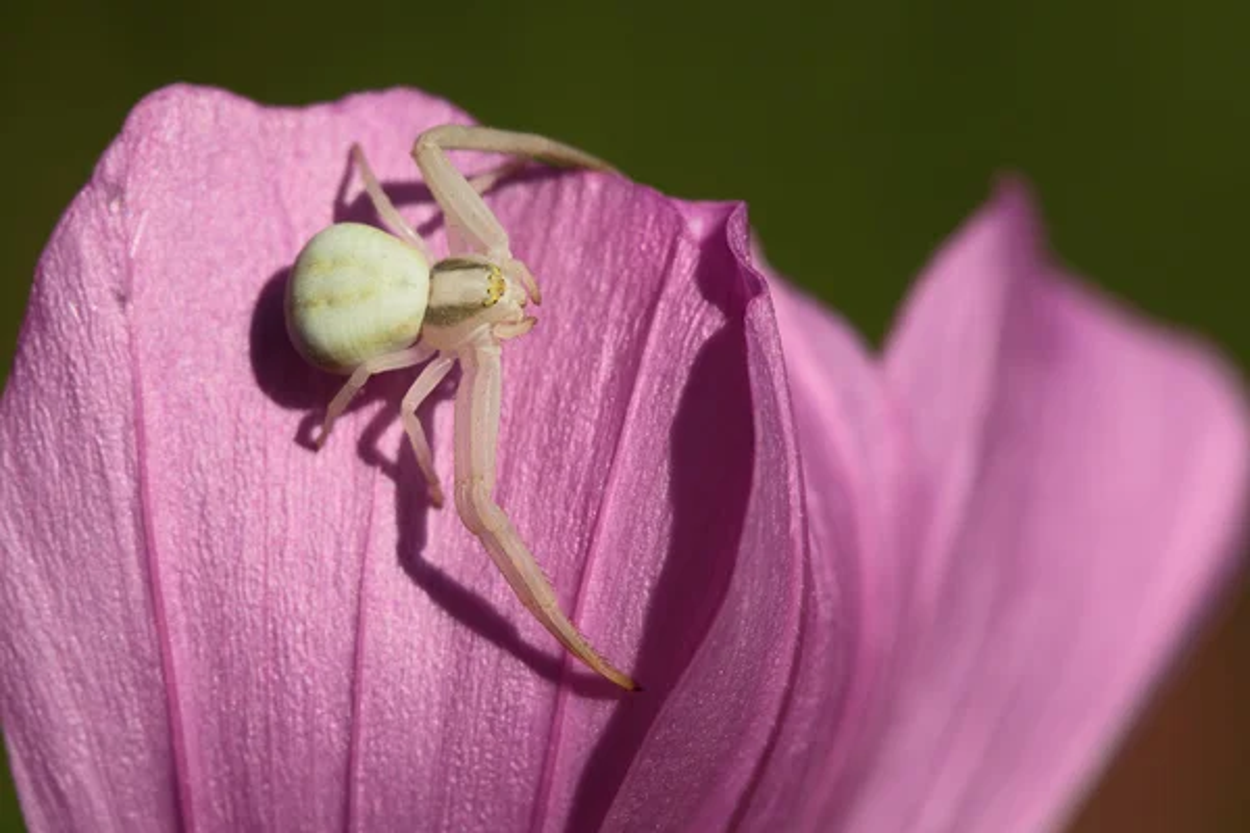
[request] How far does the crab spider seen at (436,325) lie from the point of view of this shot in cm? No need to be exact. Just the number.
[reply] 9
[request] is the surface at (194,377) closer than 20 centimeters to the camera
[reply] Yes
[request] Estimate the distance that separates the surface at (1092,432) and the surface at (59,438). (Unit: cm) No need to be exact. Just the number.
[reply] 5
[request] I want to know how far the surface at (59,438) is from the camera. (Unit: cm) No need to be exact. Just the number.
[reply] 8
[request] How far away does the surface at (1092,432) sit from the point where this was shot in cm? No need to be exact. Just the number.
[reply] 11
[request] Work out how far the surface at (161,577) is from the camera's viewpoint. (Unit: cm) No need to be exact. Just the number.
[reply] 8
